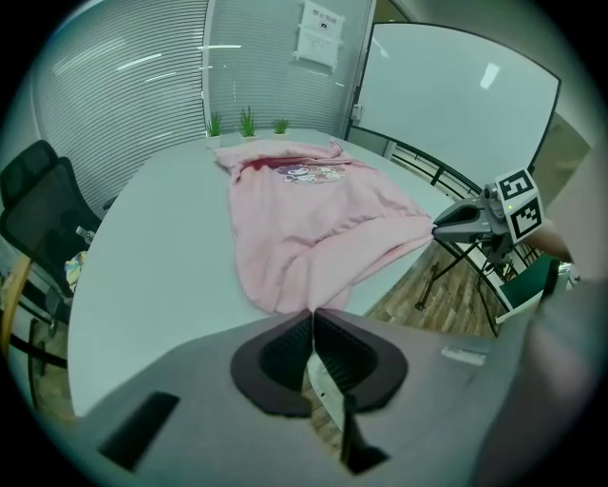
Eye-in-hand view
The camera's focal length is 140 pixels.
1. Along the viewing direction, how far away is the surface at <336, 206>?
I'd estimate 21.2 centimeters.
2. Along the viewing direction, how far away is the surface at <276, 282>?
I'd estimate 12.4 centimeters.
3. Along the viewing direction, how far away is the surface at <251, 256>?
I'd estimate 13.4 centimeters.
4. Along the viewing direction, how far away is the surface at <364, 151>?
I'd estimate 59.4 centimeters.
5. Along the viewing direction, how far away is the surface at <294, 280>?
I'd estimate 12.5 centimeters.
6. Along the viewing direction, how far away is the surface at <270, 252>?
I'd estimate 13.9 centimeters.
